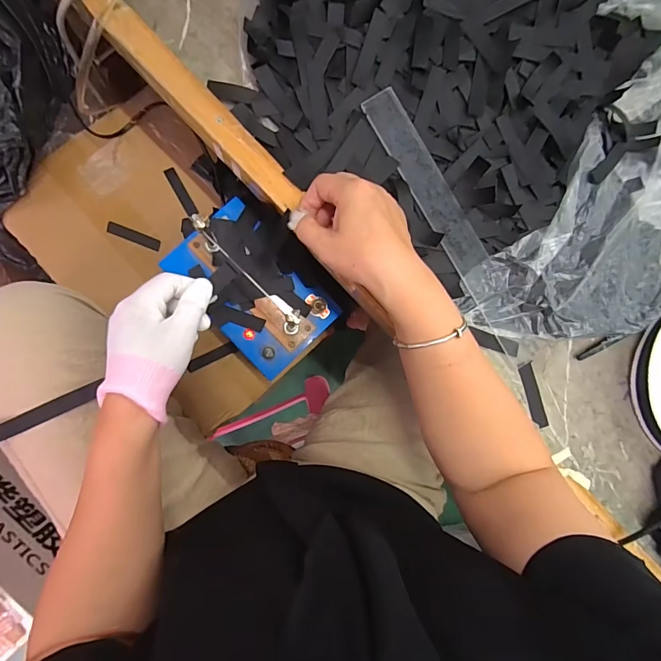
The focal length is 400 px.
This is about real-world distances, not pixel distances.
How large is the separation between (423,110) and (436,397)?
0.280 metres

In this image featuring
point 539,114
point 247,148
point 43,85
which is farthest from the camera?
point 43,85

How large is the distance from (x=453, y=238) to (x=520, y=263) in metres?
0.074

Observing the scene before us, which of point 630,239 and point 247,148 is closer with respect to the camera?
point 247,148

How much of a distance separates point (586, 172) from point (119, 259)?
564 millimetres

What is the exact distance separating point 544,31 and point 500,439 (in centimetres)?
41.2

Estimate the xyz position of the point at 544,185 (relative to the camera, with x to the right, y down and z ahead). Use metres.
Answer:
(0.218, -0.148, 0.405)

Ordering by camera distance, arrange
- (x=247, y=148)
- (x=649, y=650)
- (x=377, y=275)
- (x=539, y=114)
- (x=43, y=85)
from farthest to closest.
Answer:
(x=43, y=85), (x=539, y=114), (x=247, y=148), (x=377, y=275), (x=649, y=650)

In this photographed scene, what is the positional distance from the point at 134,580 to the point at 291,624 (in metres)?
0.165

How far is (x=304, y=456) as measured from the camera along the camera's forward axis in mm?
535

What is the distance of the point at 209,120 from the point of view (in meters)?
0.355

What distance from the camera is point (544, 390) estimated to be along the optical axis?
16.45 inches

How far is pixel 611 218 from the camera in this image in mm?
411

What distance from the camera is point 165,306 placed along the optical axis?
337 millimetres

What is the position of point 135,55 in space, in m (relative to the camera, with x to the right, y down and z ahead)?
(-0.171, -0.241, 0.348)

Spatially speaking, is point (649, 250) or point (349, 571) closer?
point (349, 571)

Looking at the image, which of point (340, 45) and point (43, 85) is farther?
point (43, 85)

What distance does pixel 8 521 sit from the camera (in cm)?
75.4

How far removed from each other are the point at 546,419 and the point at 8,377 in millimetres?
526

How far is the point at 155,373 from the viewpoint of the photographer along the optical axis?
30.4cm

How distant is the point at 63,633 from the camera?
0.909 ft

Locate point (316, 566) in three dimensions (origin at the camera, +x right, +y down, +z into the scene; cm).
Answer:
(-0.8, 14.5, 24.4)

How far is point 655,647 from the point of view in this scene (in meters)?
0.191
